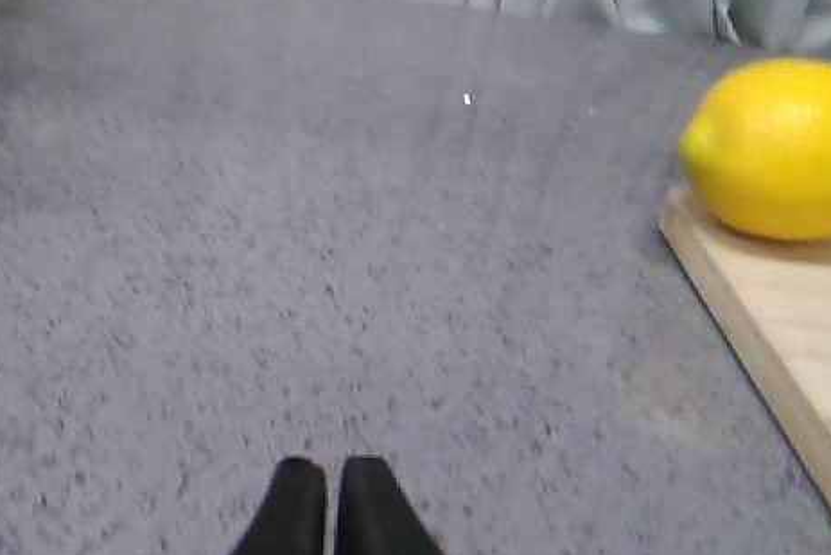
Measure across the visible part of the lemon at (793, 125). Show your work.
Actual span ≈ 6.6 cm
Edges: (793, 58), (793, 237)
Span in pixels = 237 - 58 = 179 px
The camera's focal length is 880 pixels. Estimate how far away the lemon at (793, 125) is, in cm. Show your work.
Distance from the camera = focal length · actual span / span in pixels = 880 · 6.6 / 179 = 32.4 cm
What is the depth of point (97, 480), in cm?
22.5
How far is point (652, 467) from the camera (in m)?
0.254
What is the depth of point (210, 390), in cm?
25.9
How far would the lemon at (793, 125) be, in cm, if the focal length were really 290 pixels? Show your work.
Distance from the camera = focal length · actual span / span in pixels = 290 · 6.6 / 179 = 10.7 cm
